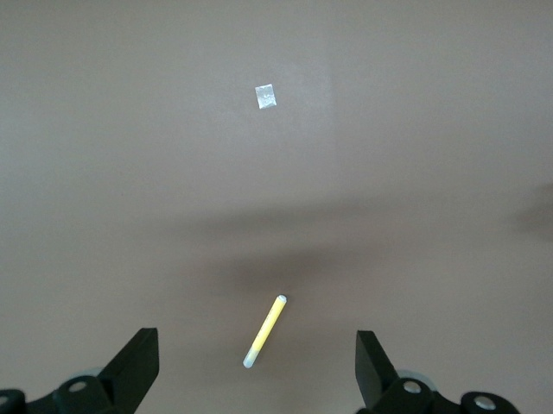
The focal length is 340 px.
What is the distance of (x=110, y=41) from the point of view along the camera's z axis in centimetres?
44.8

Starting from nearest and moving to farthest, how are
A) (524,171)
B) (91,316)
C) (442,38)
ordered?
(442,38)
(524,171)
(91,316)

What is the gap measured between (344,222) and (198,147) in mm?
237

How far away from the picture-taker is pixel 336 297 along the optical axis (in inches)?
20.39

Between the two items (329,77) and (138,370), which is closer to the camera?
(138,370)

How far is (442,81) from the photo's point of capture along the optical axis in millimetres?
457

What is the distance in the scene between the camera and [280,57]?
452 mm

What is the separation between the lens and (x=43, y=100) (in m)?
0.46

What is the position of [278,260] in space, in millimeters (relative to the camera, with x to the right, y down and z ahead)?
(-1, 76, 506)

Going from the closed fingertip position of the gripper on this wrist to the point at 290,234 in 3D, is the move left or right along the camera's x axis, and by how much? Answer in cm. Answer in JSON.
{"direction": "right", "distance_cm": 2.7}

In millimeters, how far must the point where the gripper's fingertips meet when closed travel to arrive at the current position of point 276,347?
402

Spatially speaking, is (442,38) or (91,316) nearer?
(442,38)

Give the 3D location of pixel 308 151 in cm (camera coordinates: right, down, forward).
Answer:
(4.1, -8.4, 47.5)

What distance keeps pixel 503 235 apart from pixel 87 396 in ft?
1.84

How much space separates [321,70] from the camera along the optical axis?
1.493 feet

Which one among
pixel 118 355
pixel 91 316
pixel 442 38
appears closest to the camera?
pixel 118 355

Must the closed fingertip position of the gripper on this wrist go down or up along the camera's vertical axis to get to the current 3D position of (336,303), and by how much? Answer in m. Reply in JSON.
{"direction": "down", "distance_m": 0.082}

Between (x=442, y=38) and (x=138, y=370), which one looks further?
(x=442, y=38)

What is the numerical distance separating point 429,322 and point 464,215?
0.18m

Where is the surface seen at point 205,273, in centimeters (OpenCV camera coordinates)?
(-11.3, 9.6, 51.0)

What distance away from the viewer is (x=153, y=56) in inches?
17.78

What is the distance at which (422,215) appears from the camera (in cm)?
49.3

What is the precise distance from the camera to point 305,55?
0.45m

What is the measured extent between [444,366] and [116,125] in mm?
628

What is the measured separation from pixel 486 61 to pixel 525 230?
0.831ft

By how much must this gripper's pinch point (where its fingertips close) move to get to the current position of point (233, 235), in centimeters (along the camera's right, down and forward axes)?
(-5.7, -2.6, 33.4)

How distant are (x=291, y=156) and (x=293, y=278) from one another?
184mm
